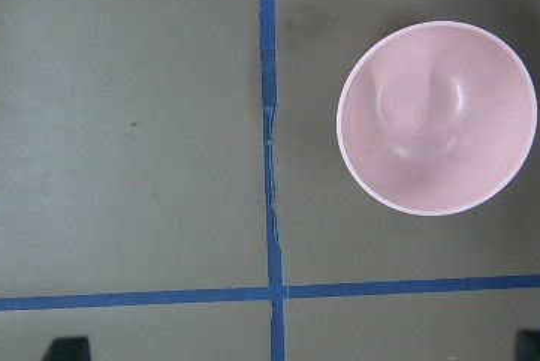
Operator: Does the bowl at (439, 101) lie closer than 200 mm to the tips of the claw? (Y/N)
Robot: N
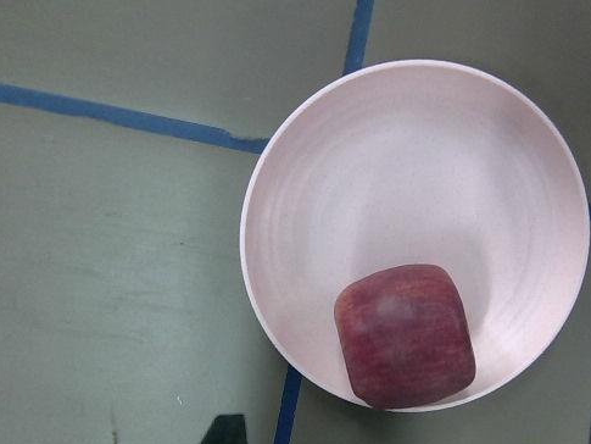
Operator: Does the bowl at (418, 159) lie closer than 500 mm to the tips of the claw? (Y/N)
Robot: Y
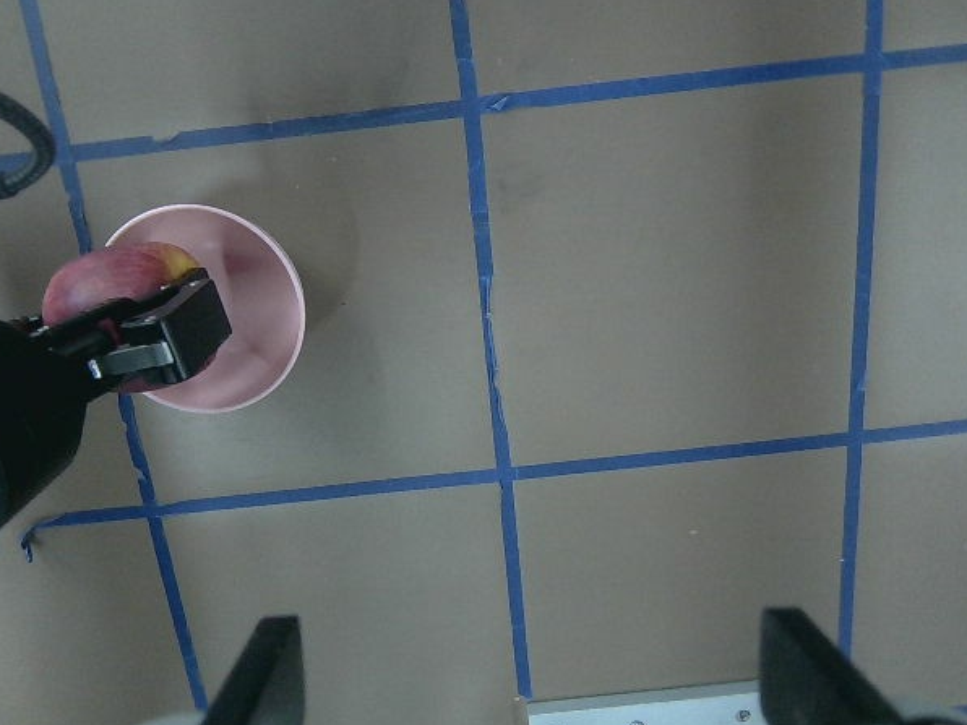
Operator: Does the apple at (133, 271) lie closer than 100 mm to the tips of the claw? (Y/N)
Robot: N
